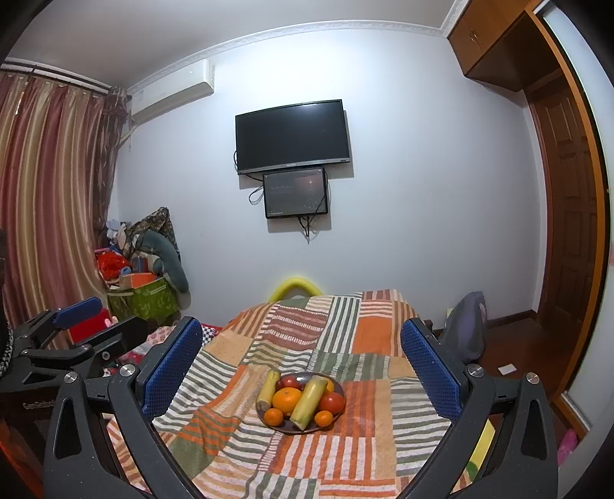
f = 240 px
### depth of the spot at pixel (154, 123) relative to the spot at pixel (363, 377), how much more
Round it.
about 1.04 m

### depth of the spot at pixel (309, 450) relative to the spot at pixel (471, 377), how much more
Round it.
about 0.24 m

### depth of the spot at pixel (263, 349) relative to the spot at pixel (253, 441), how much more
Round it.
about 0.30 m

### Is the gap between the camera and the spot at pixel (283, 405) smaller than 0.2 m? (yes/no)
no

